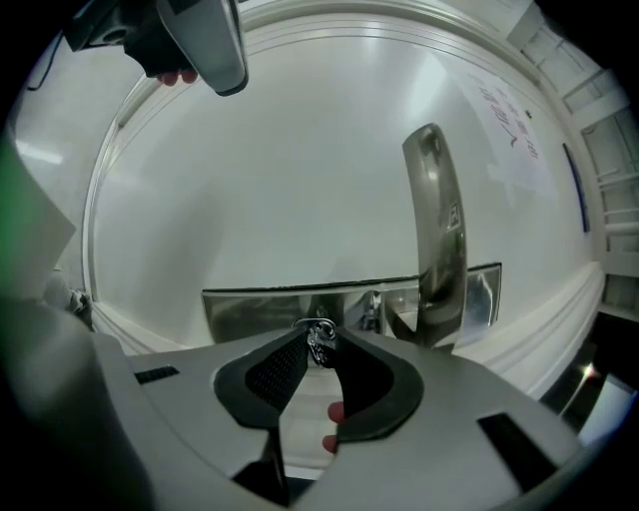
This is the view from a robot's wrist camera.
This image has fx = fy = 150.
shiny metal lock plate in view:
Yep.
the spot at x=323, y=145 z-depth:
5.0 in.
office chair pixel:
Can't see any office chair.
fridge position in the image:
Not in the image.
